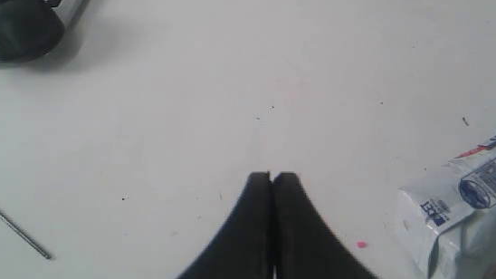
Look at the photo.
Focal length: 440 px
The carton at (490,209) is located 11.8 cm from the end effector's fingertips.
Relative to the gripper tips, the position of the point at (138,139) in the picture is higher.
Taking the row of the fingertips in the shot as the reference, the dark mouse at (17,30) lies above it.
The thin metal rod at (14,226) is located 23.6 cm from the end effector's fingertips.
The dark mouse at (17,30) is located 36.1 cm from the end effector's fingertips.
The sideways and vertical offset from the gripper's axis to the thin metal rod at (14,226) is 16.0 cm to the left and 11.1 cm down.
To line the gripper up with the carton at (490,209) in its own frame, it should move 9.3 cm to the right and 4.3 cm down.
